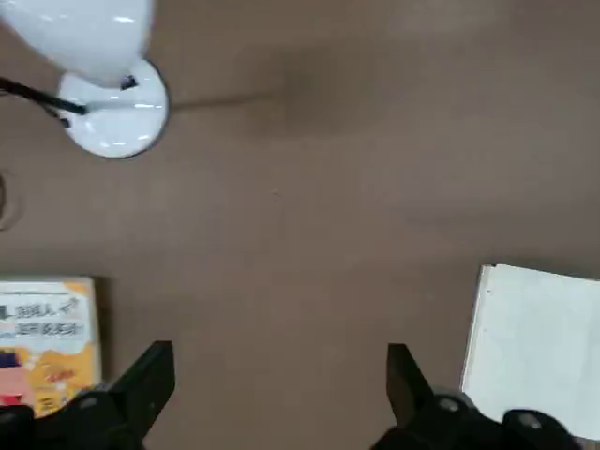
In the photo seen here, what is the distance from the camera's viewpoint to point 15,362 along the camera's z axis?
18.48 inches

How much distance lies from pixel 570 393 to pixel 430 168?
0.360 meters

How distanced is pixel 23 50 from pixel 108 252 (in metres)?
0.287

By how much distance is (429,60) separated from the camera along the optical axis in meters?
0.467

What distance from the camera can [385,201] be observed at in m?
0.479

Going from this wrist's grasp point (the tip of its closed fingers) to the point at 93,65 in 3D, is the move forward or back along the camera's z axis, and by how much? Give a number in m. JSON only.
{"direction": "forward", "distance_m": 0.058}

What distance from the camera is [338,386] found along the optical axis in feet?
1.622

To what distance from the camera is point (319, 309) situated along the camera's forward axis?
48.9cm

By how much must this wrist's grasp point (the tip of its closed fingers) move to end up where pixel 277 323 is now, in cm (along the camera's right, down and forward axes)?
(-2.4, 7.6, 33.5)

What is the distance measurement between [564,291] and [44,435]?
570 mm

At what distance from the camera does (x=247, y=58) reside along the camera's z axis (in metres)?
0.469

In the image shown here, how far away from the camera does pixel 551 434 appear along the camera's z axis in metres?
0.085

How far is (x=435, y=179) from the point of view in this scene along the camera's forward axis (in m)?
0.477

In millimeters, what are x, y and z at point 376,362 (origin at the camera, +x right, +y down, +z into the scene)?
(101, 179, 492)

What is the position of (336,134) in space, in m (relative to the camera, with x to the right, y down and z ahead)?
(0.045, -0.125, 0.474)

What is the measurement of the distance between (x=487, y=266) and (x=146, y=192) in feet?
1.520

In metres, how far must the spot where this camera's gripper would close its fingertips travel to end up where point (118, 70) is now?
0.192

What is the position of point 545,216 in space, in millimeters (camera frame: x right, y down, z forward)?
(322, -19, 477)

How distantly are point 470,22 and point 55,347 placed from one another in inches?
26.74

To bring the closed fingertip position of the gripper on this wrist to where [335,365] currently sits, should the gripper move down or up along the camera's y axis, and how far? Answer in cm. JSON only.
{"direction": "down", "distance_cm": 13.3}

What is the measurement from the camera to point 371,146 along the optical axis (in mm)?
475

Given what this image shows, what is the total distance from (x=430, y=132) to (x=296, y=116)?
6.93 inches
